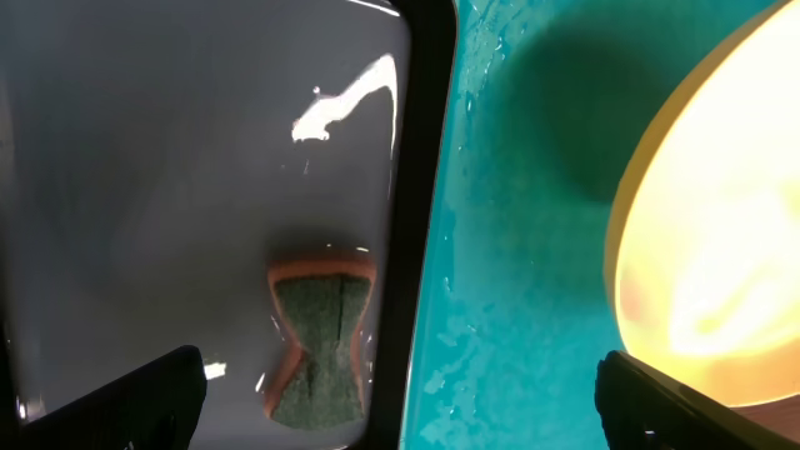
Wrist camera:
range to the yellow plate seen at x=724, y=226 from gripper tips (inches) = 6.3
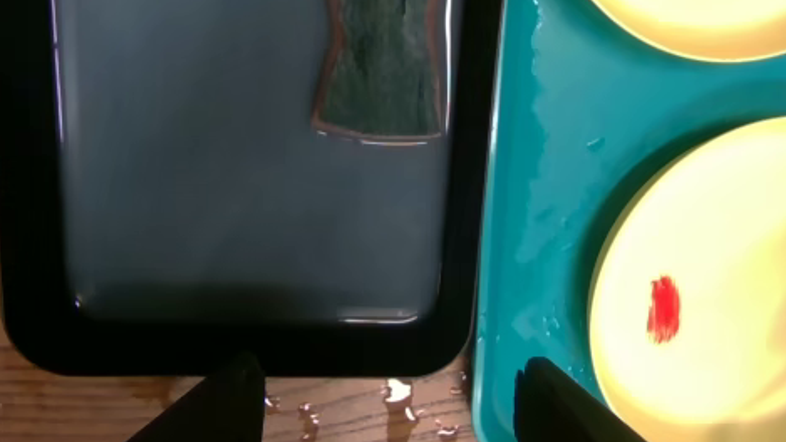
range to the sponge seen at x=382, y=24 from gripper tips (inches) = 6.1
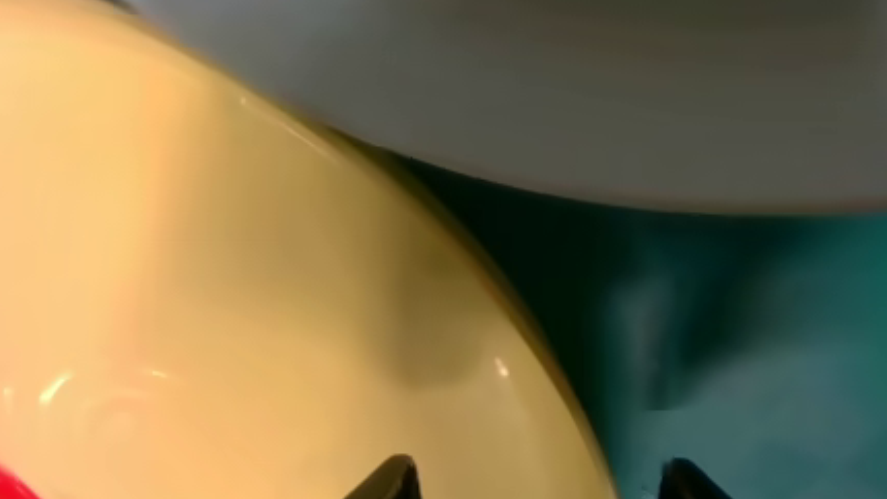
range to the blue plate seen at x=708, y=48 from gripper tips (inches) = 2.5
